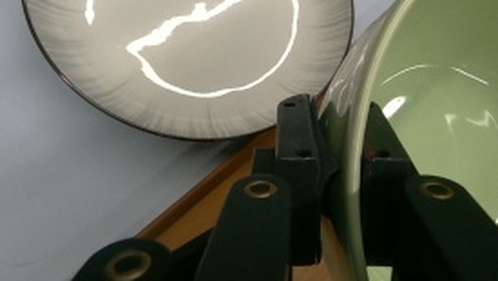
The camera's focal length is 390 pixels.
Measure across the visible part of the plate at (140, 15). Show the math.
Actual span ≈ 17.6 cm
Edges: (26, 15), (352, 15)
Span in pixels = 352 - 26 = 326 px
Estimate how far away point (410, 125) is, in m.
0.14
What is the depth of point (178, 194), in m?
0.21
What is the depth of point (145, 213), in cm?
20.7
